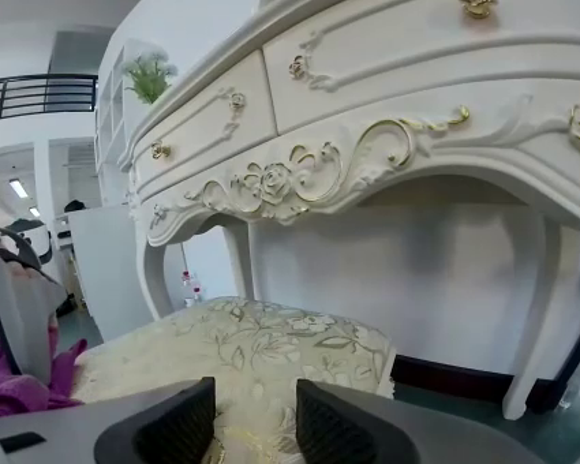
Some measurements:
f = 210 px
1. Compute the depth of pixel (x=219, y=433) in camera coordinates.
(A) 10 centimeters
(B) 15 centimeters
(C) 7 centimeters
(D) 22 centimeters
C
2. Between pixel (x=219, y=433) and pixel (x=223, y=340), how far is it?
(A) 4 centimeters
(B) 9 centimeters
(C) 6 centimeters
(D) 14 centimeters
B
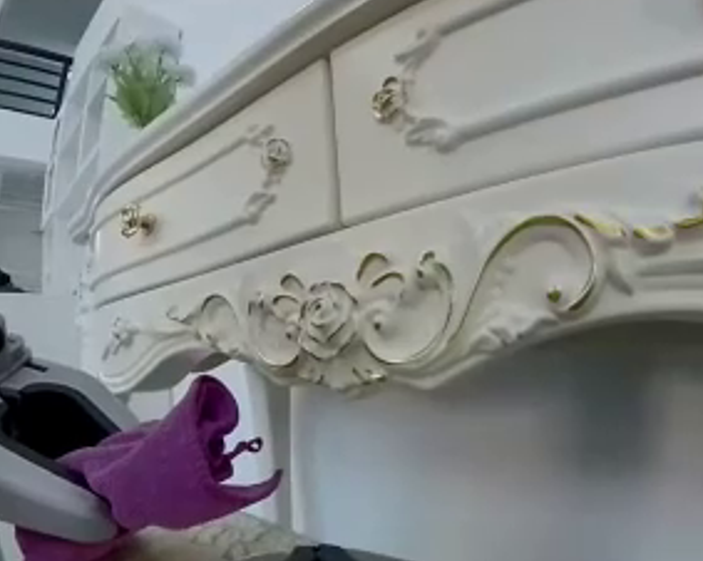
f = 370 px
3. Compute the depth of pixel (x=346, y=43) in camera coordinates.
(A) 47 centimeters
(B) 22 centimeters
B
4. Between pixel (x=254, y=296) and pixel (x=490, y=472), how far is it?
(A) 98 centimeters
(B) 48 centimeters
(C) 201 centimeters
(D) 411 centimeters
B
